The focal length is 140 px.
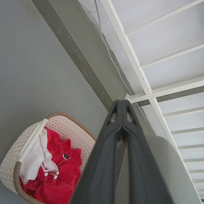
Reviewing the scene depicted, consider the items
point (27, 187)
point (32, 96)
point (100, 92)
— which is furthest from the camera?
point (100, 92)

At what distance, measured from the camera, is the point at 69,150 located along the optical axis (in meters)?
0.537

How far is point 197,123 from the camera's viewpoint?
3.563 feet

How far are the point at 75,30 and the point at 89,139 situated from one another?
0.515 metres

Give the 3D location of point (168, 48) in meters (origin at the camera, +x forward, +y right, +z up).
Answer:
(0.899, 0.440, 0.358)

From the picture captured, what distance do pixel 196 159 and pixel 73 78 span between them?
122.8cm

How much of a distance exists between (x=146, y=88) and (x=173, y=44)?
34.7cm

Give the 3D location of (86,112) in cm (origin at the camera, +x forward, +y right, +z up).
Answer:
(73.5, -7.6, -5.4)

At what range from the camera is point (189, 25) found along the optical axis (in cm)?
77.7

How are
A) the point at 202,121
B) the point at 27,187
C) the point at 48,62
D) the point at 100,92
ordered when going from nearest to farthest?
1. the point at 27,187
2. the point at 48,62
3. the point at 100,92
4. the point at 202,121

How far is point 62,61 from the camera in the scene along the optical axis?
68.2cm

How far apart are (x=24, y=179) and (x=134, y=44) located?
91.8 cm

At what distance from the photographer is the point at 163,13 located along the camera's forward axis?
0.784 metres

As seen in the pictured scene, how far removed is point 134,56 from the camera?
2.491 ft

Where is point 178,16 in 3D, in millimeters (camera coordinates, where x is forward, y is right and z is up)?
(769, 442, 498)

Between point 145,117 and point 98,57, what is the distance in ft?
2.257

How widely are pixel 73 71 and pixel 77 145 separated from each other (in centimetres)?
35.8

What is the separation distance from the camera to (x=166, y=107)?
1.145m

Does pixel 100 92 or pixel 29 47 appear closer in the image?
pixel 29 47

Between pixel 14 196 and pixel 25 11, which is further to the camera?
pixel 25 11

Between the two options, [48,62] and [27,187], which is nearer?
[27,187]

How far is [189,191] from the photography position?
2.111ft

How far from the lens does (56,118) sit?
1.499 feet
